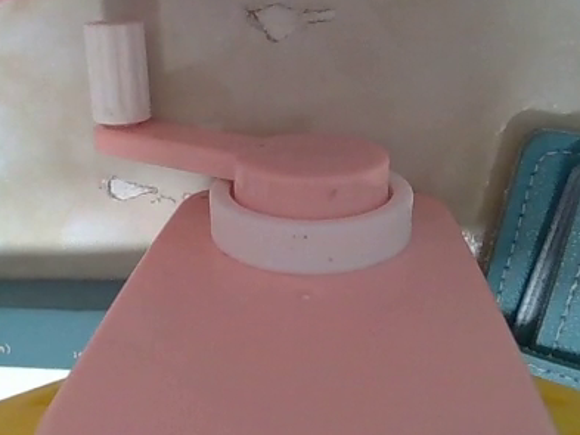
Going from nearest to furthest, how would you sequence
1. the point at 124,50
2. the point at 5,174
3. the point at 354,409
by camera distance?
the point at 354,409 < the point at 124,50 < the point at 5,174

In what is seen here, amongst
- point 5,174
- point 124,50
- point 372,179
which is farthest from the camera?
point 5,174

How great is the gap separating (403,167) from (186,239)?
48mm

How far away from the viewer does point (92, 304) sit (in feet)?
0.436

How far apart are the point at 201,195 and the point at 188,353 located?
0.050 meters

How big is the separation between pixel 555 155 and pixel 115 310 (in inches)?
3.22

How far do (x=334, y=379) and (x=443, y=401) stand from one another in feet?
0.039

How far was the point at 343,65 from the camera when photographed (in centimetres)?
11.3

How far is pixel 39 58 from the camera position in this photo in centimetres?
12.2

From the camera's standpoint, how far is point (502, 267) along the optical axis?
11.5cm

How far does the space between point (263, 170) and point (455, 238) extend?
3.4 cm

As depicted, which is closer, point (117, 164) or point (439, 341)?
point (439, 341)

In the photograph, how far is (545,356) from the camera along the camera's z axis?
0.116 m

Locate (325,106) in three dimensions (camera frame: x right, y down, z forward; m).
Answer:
(0.007, -0.022, 0.117)

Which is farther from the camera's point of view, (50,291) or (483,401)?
(50,291)

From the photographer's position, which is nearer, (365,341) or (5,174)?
(365,341)

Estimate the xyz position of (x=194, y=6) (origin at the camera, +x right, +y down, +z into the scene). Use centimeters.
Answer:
(-1.9, -4.2, 11.2)

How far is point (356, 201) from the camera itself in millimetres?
90

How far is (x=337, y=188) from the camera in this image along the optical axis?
8.9cm

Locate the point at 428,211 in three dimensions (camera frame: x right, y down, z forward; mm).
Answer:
(26, -1, 108)

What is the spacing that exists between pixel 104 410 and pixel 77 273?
0.279 feet

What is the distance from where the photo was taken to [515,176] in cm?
11.0

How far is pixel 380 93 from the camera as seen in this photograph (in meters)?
0.114
